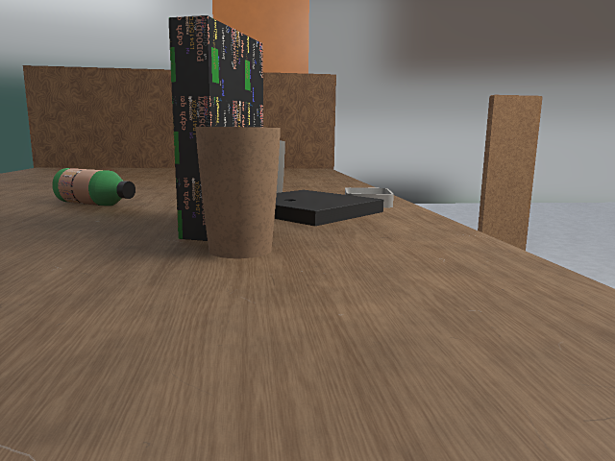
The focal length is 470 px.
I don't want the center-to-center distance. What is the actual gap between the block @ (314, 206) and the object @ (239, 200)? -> roughly 13.1 cm
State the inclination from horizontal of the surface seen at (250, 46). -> roughly 90 degrees
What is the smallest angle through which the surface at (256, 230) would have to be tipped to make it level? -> roughly 85 degrees
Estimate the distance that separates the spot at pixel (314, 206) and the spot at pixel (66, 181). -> roughly 44.8 cm
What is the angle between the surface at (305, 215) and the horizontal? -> roughly 90 degrees
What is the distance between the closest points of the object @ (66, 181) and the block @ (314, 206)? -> roughly 17.6 cm
